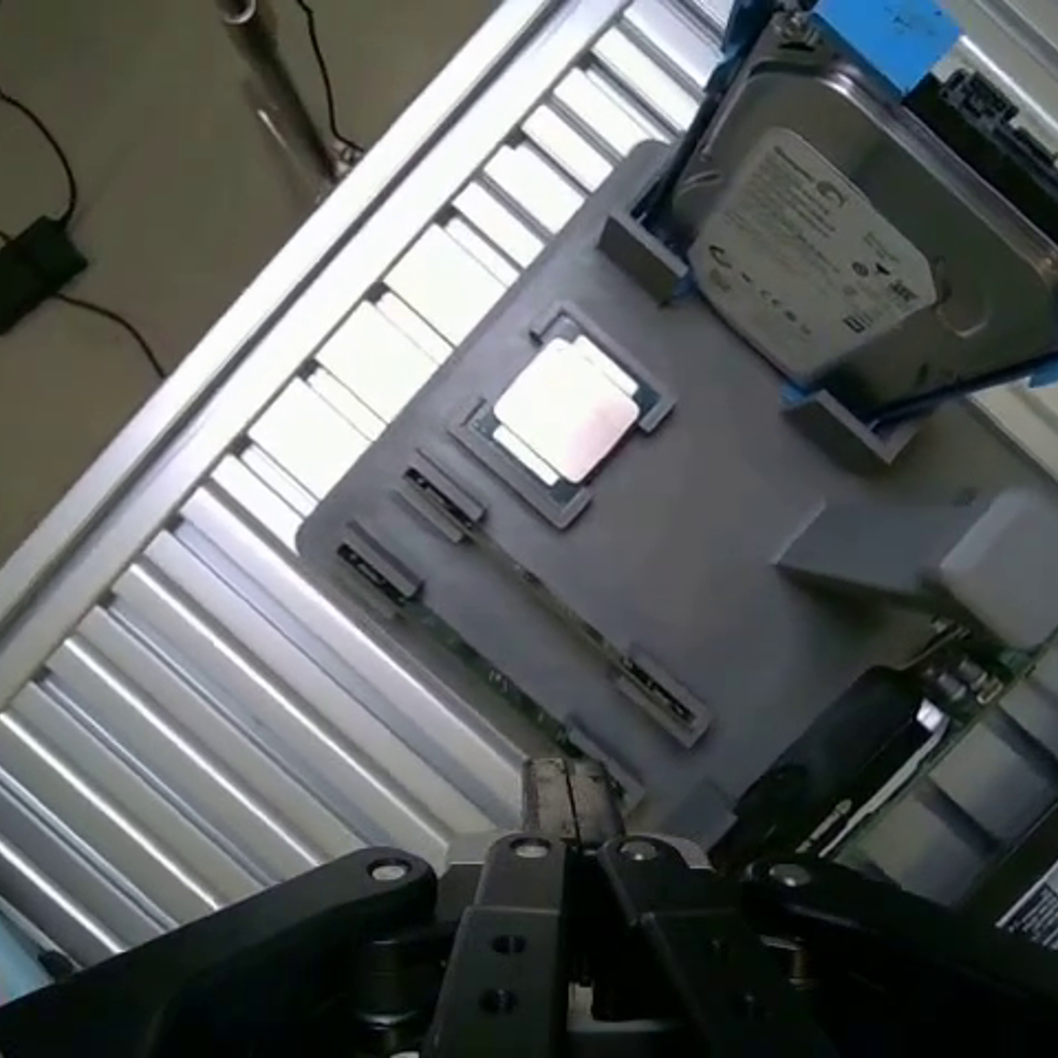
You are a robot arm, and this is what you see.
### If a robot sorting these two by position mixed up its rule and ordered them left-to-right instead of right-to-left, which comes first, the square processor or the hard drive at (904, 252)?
the square processor

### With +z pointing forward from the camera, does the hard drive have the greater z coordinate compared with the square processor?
no

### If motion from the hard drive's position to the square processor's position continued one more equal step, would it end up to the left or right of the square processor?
left

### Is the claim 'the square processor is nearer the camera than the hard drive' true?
no

